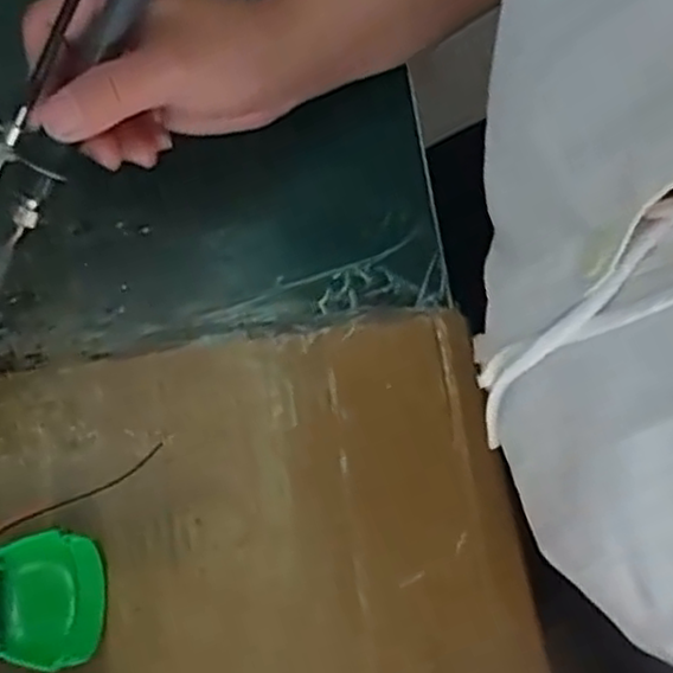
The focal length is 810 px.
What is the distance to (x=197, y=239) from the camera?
37.5 centimetres

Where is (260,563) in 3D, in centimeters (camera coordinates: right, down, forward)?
(-3.2, 9.5, 33.3)

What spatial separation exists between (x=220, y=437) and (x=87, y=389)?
63 mm

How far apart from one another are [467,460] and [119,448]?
5.85 inches

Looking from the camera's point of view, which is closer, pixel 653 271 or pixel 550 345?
pixel 653 271

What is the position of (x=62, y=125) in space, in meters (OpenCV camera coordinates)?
(-0.106, -0.081, 0.314)

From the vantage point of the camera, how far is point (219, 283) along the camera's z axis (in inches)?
14.59

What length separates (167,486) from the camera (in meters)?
0.334

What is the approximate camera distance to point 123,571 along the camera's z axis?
0.321 meters

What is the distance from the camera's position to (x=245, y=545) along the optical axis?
0.334m

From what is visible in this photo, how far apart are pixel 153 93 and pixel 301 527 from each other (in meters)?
0.185

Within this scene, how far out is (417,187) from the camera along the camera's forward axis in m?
0.379

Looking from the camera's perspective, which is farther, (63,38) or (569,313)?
(63,38)

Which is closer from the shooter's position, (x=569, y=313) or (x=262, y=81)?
(x=569, y=313)

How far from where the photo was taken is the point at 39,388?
0.346 m

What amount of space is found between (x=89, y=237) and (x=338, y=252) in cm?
11.4

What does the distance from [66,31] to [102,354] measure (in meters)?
0.131

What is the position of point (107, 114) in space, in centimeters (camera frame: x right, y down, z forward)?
(-9.0, -8.5, 31.8)

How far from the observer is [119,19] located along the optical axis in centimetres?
31.9

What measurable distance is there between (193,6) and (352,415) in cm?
17.7

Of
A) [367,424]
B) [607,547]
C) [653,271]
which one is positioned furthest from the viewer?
[367,424]

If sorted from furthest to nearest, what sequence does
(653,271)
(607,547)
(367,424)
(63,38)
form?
(367,424) > (63,38) > (607,547) > (653,271)

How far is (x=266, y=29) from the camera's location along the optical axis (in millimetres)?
338
